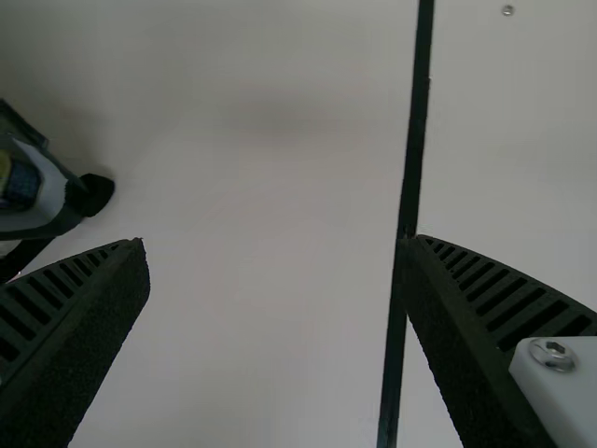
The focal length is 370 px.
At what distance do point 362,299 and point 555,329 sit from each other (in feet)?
0.95

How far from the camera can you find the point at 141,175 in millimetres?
393

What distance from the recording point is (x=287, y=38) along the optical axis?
1.354 feet

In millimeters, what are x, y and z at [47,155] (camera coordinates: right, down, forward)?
(-223, -60, 321)

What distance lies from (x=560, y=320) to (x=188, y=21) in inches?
18.54

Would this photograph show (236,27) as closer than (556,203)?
No

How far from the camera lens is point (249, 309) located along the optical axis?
0.36 meters

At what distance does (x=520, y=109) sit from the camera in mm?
382

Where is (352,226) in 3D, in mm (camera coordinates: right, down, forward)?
(53, 3, 369)

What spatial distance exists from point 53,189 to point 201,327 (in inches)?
8.80

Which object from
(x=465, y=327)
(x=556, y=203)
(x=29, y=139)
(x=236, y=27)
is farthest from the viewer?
(x=236, y=27)

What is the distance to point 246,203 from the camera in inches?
14.95

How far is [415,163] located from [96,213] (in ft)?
1.10

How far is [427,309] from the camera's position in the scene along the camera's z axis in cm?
9.3

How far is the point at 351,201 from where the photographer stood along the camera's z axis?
0.37 metres

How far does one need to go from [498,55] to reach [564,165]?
13.7cm

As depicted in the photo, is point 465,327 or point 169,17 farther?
point 169,17

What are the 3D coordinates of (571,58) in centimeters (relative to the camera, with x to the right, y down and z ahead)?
(29.2, -17.7, 38.9)

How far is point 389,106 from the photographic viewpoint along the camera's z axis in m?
0.39

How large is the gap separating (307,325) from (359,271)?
0.07 meters

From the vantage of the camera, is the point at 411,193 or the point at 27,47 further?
the point at 27,47

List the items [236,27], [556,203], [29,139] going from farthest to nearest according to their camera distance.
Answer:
[236,27] > [556,203] > [29,139]

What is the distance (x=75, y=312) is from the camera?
0.260 ft
